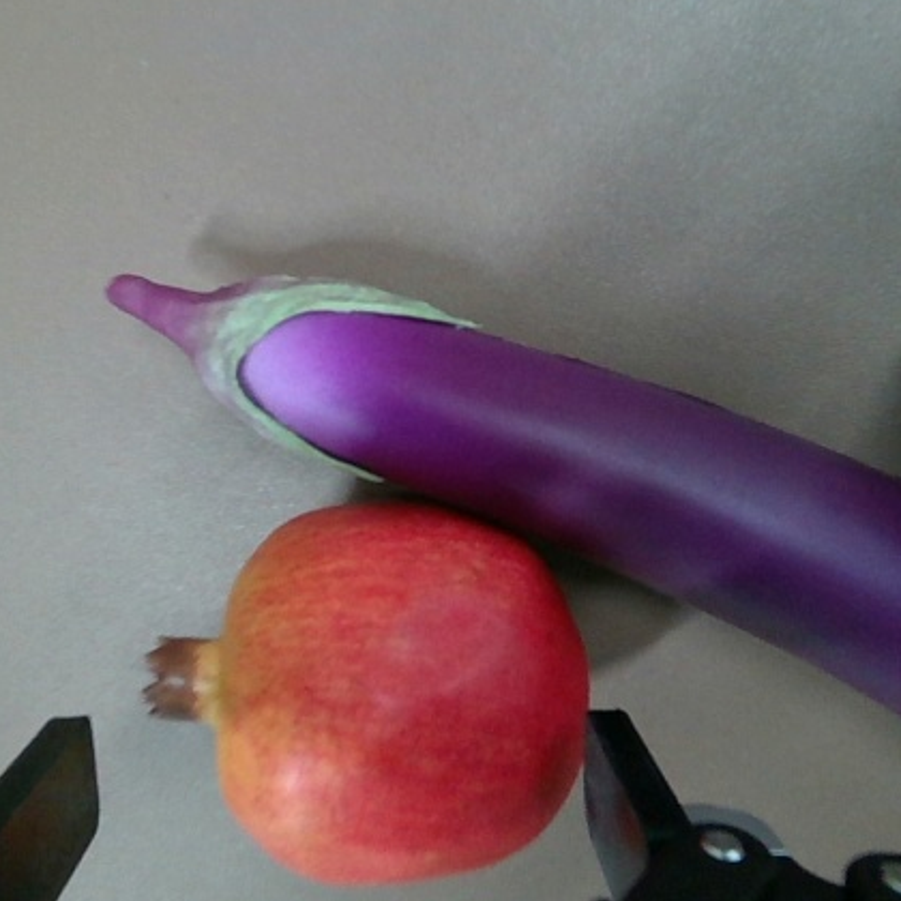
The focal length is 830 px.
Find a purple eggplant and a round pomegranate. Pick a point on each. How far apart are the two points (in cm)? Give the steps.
Purple eggplant: pixel (670, 498), depth: about 14.5 cm
Round pomegranate: pixel (395, 691), depth: about 13.6 cm
Gap in the image plane: about 5.7 cm
Depth gap = 14.5 - 13.6 = 0.9 cm
Distance = sqrt(gap in the image plane^2 + depth gap^2) = sqrt(5.7^2 + 0.9^2) = 5.8 cm
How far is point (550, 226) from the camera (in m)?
0.18
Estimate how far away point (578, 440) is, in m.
0.15
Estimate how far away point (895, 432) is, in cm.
17.2
